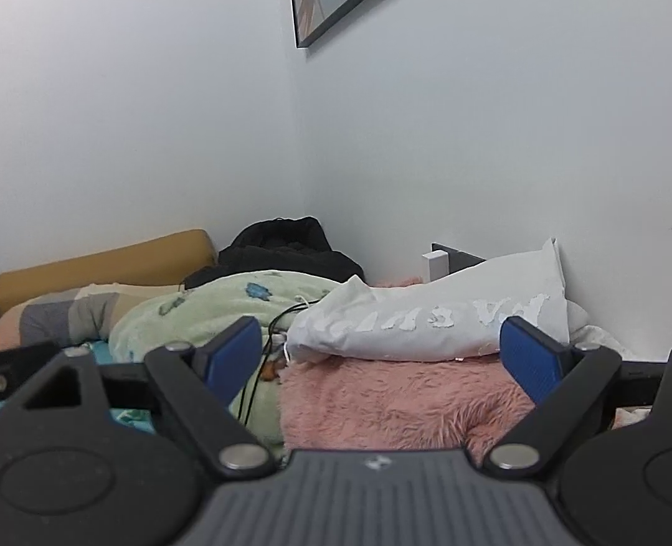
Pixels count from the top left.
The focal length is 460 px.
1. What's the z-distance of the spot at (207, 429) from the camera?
6.7 cm
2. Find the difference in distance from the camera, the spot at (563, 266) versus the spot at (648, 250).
12.7 cm
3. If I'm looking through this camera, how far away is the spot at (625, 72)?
37.4 cm
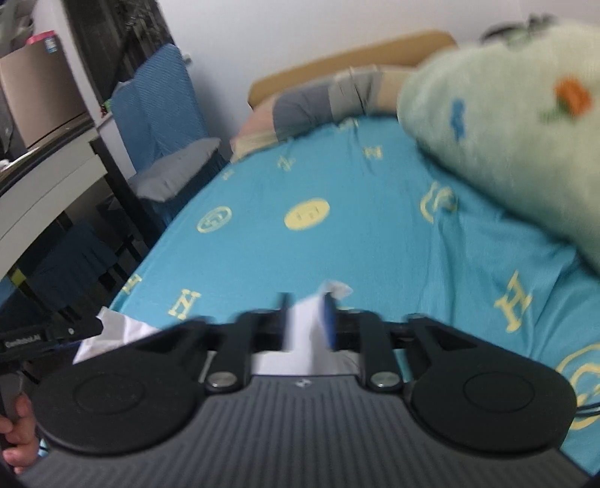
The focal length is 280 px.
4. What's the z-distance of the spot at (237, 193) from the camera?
55.8 cm
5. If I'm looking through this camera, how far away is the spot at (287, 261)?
33.4 cm
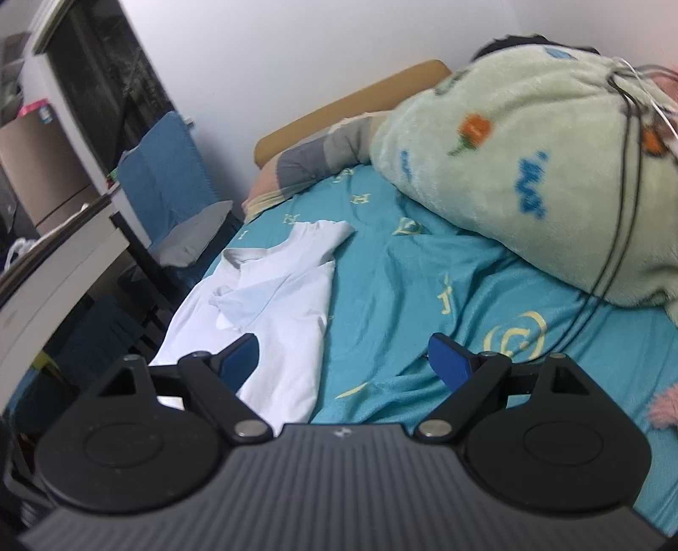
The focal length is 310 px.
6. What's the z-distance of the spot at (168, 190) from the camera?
131.1 cm
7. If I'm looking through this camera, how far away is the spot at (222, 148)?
135.6 cm
